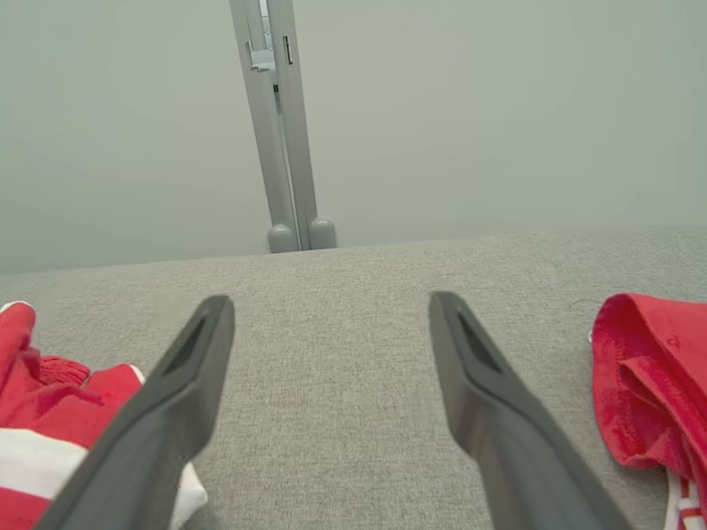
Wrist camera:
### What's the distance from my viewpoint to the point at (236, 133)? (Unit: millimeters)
The point at (236, 133) sits about 659 mm away.

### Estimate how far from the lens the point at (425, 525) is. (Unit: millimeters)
Depth: 197 mm.

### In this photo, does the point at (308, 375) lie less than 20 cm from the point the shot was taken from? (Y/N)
N

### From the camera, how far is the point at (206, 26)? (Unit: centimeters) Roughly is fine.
About 60 cm.

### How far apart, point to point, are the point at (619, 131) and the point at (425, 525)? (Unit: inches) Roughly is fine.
Straight line: 26 in.

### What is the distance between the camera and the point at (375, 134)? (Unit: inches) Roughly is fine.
Depth: 26 in.

